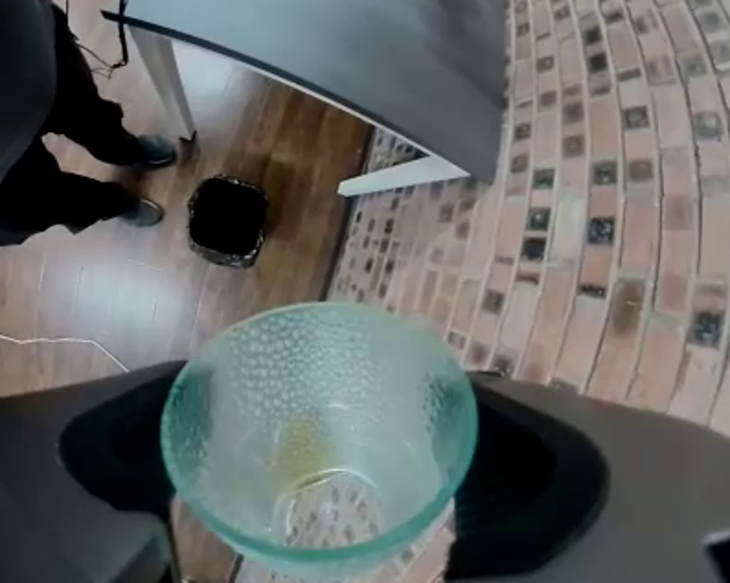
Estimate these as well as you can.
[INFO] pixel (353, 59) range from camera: 35.9 cm
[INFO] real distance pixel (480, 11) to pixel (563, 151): 44.0 cm
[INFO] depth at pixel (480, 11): 46.8 cm
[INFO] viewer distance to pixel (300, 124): 102.7 cm
